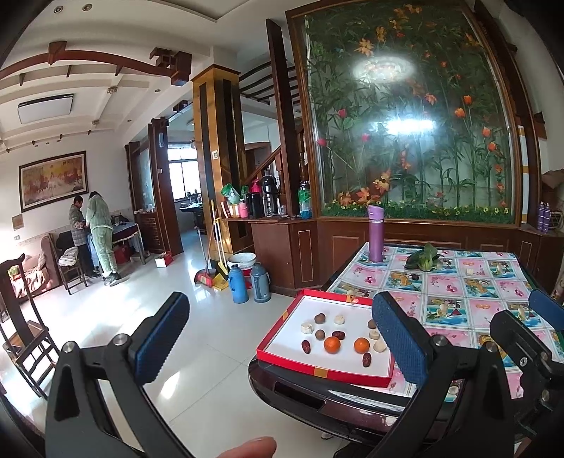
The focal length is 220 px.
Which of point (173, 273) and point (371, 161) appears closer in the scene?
point (371, 161)

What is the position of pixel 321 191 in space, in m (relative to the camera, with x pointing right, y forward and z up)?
(0.360, 1.822, 0.349)

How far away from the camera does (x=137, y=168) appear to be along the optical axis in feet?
12.954

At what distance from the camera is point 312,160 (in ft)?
5.753

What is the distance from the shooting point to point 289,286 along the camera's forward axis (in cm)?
198.7

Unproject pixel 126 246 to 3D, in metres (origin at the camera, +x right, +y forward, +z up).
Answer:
(-2.903, 3.368, -0.267)

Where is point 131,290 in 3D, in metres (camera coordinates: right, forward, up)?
(-1.957, 2.307, -0.764)

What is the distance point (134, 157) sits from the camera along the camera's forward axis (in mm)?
3870

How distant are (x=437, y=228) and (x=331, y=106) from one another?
1.284 metres

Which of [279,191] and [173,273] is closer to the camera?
[279,191]

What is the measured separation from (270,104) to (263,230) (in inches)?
154.11

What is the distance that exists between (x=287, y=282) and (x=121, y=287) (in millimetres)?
2322

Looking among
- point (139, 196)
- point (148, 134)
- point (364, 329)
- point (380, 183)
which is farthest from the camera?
point (139, 196)

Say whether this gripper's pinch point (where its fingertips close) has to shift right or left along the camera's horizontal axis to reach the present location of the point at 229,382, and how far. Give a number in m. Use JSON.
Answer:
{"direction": "left", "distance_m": 0.306}

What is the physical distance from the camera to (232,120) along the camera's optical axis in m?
2.242

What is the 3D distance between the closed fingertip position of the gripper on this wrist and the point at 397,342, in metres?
0.076

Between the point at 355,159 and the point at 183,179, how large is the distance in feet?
15.806

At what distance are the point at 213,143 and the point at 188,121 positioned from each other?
2795 mm

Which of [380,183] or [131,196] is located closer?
[380,183]

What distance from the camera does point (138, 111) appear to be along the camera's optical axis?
9.833 feet

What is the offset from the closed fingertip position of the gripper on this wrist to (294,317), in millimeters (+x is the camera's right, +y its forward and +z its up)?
(38, 384, -179)

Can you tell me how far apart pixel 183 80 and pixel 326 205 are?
79.16 inches

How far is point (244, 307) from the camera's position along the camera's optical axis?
1.914 metres

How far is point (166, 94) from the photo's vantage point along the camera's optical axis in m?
2.610

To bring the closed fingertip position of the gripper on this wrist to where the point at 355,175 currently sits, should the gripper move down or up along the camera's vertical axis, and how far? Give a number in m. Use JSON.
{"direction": "up", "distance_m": 0.489}

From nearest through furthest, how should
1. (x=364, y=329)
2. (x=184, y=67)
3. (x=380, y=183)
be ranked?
(x=364, y=329) < (x=380, y=183) < (x=184, y=67)

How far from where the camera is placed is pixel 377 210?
761mm
